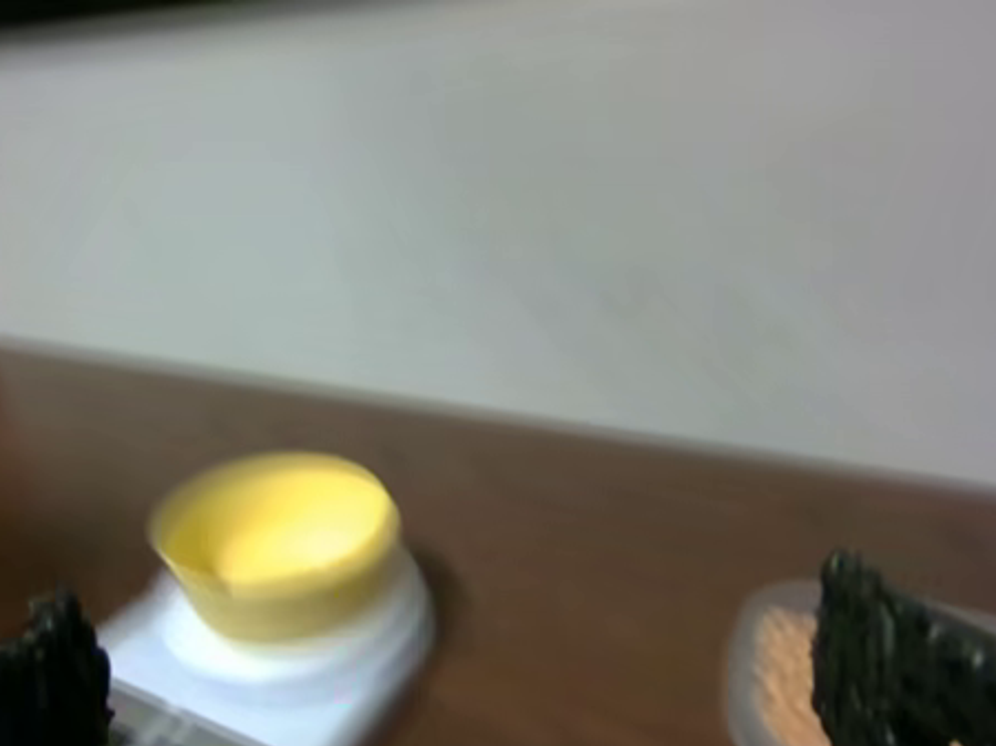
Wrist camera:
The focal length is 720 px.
For a two-finger grasp, how wide is the yellow scoop seen at (275, 530)? [inches] Answer: It's about 4.5 inches across.
Give me the depth of the scale seen at (246, 718). [inches] Answer: About 13.0 inches.
